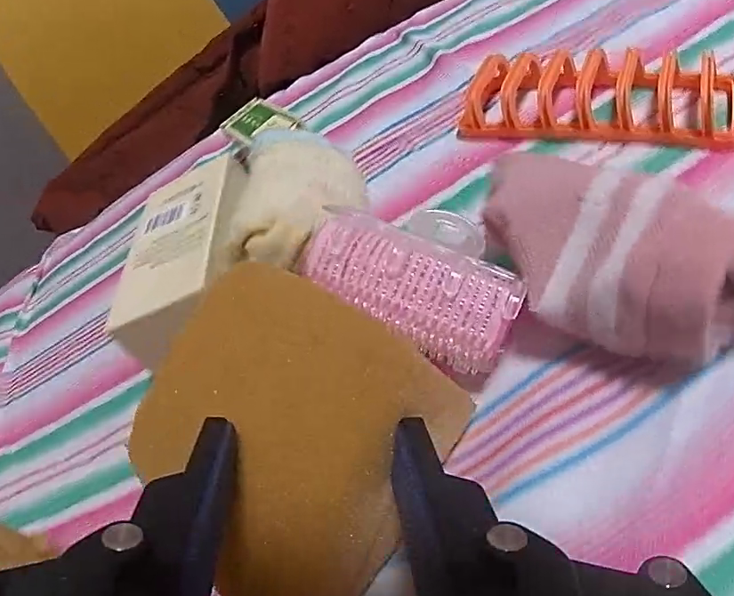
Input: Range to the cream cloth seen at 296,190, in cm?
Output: 20.0 cm.
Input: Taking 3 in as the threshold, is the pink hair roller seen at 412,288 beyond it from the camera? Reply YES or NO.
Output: YES.
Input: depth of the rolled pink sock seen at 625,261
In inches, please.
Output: 5.1 in.
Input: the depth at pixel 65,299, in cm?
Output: 34.3 cm.
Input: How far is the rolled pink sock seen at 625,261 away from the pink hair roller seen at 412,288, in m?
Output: 0.062 m.
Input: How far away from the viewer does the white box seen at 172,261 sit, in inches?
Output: 8.1 in.
